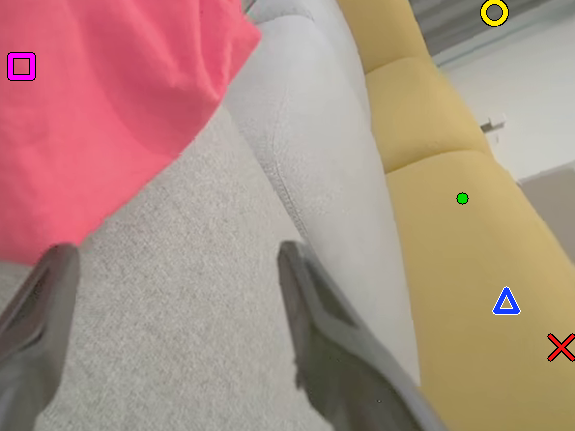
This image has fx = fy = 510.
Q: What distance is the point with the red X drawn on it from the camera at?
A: 0.97 metres.
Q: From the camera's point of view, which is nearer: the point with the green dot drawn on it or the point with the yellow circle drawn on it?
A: The point with the green dot drawn on it.
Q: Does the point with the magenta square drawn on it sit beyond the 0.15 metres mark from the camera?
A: Nope.
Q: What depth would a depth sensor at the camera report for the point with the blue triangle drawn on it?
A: 1.11 metres.
